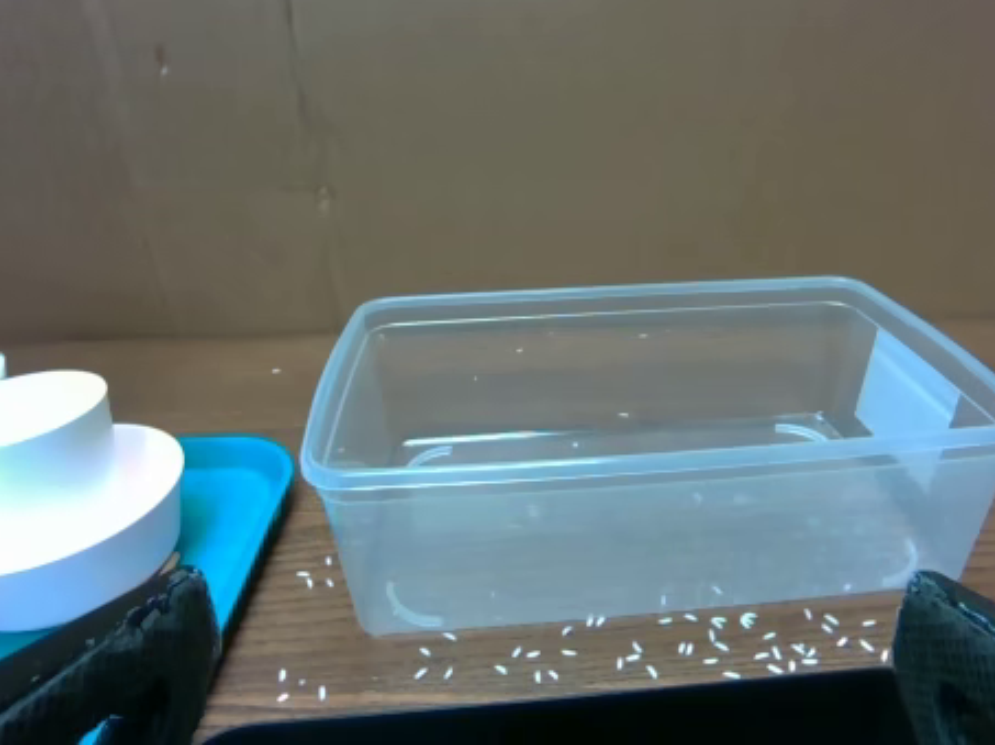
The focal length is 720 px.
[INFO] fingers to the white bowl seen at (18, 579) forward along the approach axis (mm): 153
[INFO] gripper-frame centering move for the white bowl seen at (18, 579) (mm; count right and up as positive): (-223, -139)
